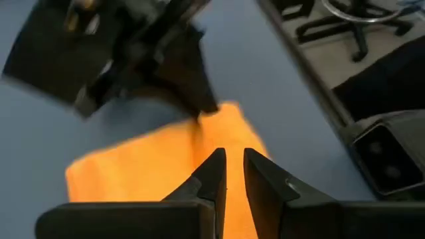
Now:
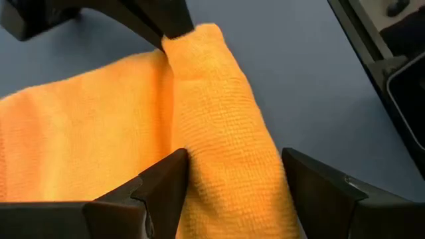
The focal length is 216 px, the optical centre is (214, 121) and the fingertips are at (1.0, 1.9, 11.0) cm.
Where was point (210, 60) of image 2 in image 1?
[232, 127]
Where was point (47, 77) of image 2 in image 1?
[100, 141]
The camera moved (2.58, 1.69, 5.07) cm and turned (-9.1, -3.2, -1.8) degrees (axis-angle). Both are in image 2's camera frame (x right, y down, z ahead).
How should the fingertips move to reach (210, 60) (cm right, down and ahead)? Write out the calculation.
Match in image 1: (232, 127)
Lens distortion: small
Without the rotation = (232, 127) rotated by (9.1, 3.2, 1.8) degrees = (245, 93)
Shift in x = 245 - 210 = 35 px
Pixels from centre = 245 - 214 = 31 px
Depth = (focal length * move right - pixels from centre * move ahead) / shift = (216 * 2.58 - 31 * 5.07) / 35 = (557.28 - 157.17) / 35 = 400.11 / 35 = 11.4 cm
Right of the camera = (x - centre x) * depth / focal length = (210 - 214) * 11.4 / 216 = -0.2 cm
Down from the camera = (y - centre y) * depth / focal length = (60 - 121) * 11.4 / 216 = -3.2 cm
From the fingertips = (right, down, depth) - fingertips = (-0.2, -3.2, 11.4) - (1.0, 1.9, 11.0) = (-1.2, -5.1, 0.4) cm
Between the fingers? no
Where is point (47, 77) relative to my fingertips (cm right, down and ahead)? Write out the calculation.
Match in image 1: (100, 141)
Lens distortion: small
Without the rotation = (100, 141) rotated by (9.1, 3.2, 1.8) degrees = (115, 103)
Shift in x = 115 - 47 = 68 px
Pixels from centre = 115 - 214 = -99 px
Depth = (focal length * move right - pixels from centre * move ahead) / shift = (216 * 2.58 - (-99) * 5.07) / 68 = (557.28 - (-501.93)) / 68 = 1059.21 / 68 = 15.6 cm
Right of the camera ≈ -12.2 cm
Down from the camera ≈ -3.3 cm
From the fingertips = (right, down, depth) - fingertips = (-12.2, -3.3, 15.6) - (1.0, 1.9, 11.0) = (-13.2, -5.2, 4.6) cm
Between the fingers? no
